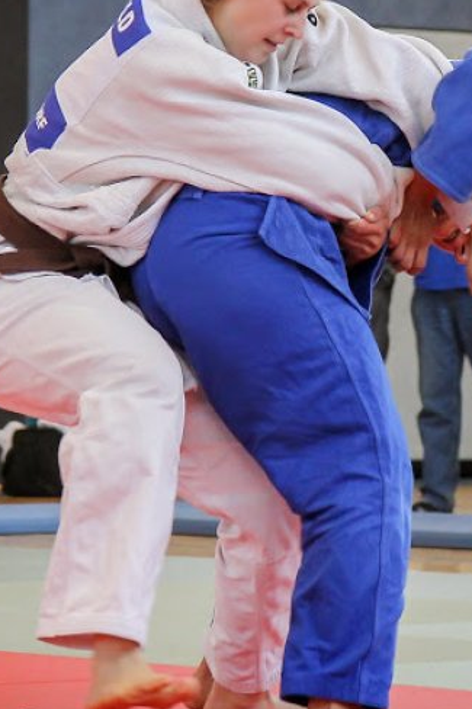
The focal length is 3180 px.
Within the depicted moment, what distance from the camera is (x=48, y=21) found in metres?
16.2

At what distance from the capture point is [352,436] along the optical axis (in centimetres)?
404

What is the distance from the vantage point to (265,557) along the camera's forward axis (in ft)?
14.3

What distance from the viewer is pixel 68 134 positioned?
4.24 m

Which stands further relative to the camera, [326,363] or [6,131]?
[6,131]

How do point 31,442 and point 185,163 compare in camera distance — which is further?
point 31,442

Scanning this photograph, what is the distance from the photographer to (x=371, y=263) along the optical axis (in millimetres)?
4440

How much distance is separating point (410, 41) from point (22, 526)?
706 centimetres

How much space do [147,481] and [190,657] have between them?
1.99 m

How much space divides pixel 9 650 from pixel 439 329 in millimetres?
6477

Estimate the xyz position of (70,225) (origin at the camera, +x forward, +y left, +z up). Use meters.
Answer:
(4.18, 0.22, 0.17)

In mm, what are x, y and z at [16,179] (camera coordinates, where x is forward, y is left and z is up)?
(4343, 299, 238)

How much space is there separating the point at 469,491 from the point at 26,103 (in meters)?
2.97

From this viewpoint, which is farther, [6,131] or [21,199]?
[6,131]

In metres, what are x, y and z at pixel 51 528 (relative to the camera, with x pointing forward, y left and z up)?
(11.49, 0.67, -0.63)

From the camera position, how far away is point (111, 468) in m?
3.87

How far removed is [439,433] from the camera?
12.2 metres

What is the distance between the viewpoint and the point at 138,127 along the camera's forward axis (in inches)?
163

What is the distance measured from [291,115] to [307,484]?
19.5 inches

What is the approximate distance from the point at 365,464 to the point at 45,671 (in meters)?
1.38

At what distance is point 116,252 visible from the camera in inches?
167
